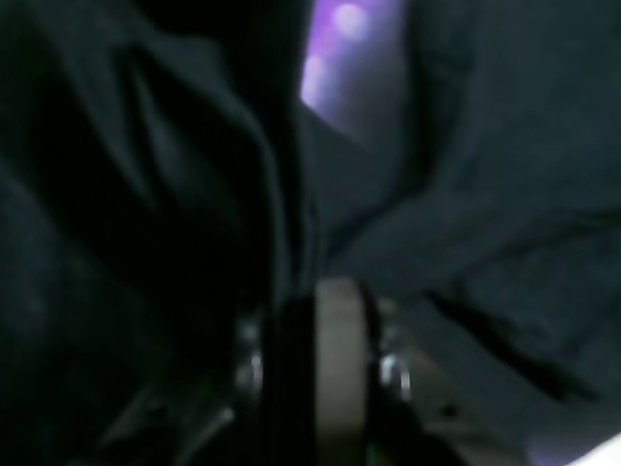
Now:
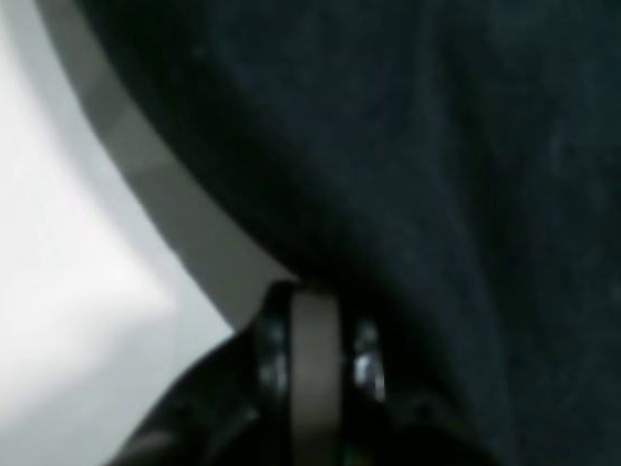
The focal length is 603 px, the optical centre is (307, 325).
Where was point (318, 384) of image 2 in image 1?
moved
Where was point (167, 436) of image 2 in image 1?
on the gripper
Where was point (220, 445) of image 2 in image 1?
on the gripper
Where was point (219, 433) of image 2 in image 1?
on the gripper
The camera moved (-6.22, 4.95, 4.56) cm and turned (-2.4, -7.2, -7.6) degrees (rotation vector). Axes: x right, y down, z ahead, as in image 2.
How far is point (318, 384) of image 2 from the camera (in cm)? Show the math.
Same point in image 1: it moved, so can't triangulate
Depth: about 9.6 cm
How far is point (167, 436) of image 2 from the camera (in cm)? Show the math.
Same point in image 1: it moves with the camera, so can't triangulate
Depth: about 8.2 cm
